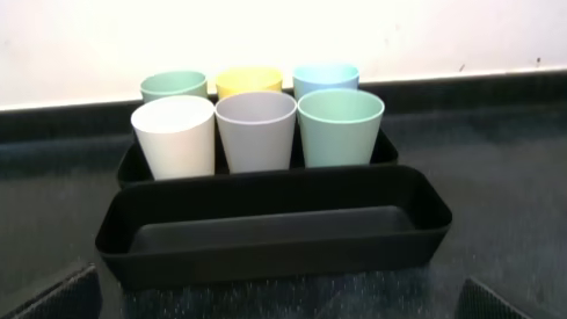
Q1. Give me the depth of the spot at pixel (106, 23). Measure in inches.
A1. about 19.2 in

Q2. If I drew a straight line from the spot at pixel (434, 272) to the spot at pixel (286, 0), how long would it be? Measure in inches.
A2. about 15.2 in

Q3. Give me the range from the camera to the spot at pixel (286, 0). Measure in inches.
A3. about 20.3 in

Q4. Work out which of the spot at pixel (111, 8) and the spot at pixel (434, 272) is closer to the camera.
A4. the spot at pixel (434, 272)

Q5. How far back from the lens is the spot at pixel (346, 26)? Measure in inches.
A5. about 21.3 in

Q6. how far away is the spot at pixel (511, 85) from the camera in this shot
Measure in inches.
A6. about 22.0 in

